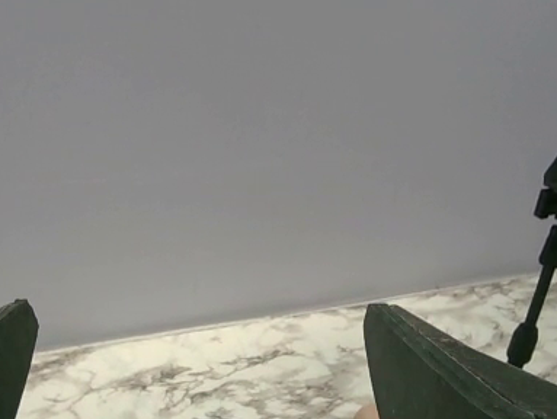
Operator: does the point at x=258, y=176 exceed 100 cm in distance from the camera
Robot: No.
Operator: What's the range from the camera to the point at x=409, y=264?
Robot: 35.3 in.
